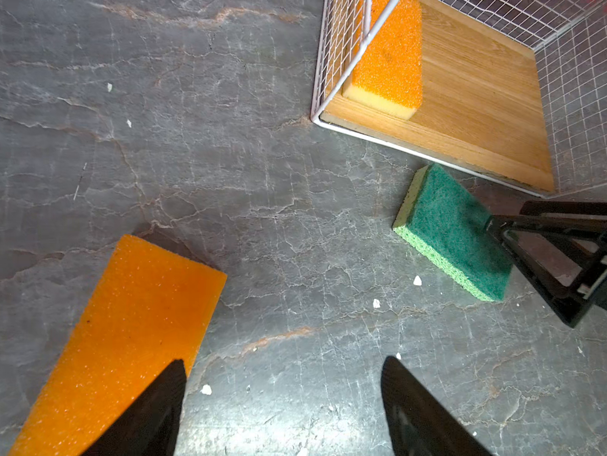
(1) The green sponge @ x=441, y=219 stays where it is. Does the orange rectangular sponge @ x=145, y=319 need to be moved left or right to reach it?
Solution: right
(2) Is the green sponge @ x=441, y=219 more than 3 cm wide? Answer yes or no.
Solution: Yes.
(3) camera-relative depth of the orange rectangular sponge @ x=145, y=319 versus the green sponge @ x=441, y=219: closer or farther?
Solution: closer
